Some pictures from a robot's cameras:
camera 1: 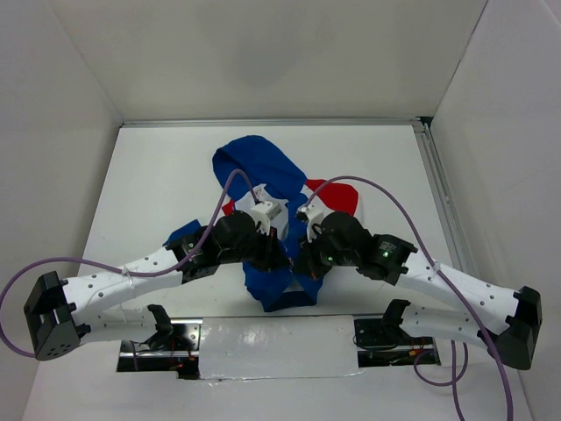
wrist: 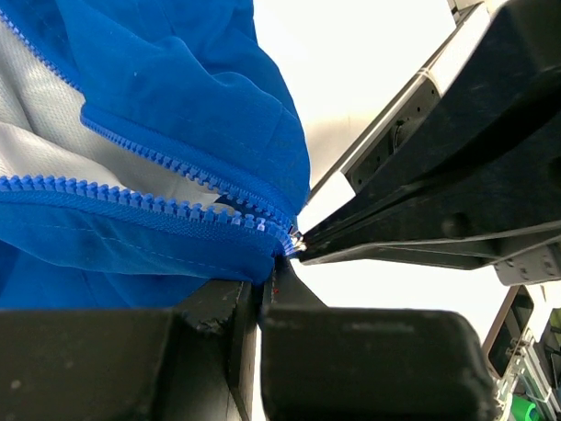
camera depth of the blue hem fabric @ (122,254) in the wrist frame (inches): 4.3
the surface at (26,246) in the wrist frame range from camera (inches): 4.6
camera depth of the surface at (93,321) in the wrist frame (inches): 1.3
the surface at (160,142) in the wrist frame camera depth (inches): 4.9
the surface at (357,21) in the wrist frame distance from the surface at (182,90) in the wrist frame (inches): 13.9
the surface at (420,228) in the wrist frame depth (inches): 4.5
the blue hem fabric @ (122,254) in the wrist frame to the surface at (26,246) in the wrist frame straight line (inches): 1.4
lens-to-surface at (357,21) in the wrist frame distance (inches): 16.0
